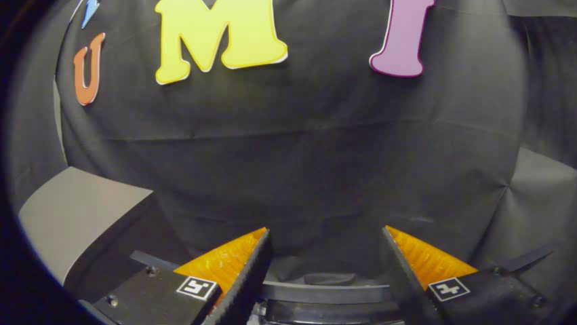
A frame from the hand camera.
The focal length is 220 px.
(1) Q: distance between the surface at (348,158) and the surface at (281,241)?
Solution: 46.0 centimetres
(2) For this image, determine the depth of the surface at (281,241).
Solution: 77.7 centimetres
(3) Is the surface at (403,50) further back in the scene than the surface at (348,158)?
Solution: no
(4) Give me the depth of the surface at (303,235).
Solution: 74.2 centimetres
(5) Measure the surface at (303,235) to the surface at (403,50), straight line.
Solution: 72.2 centimetres
(6) Please estimate how far the surface at (183,165) lies from the surface at (219,106).
Solution: 26.7 centimetres
(7) Guess how far the surface at (273,96) is from the lens.
Solution: 48.0 centimetres
(8) Is the surface at (219,106) set back farther from the camera than the surface at (183,165)?
Solution: no
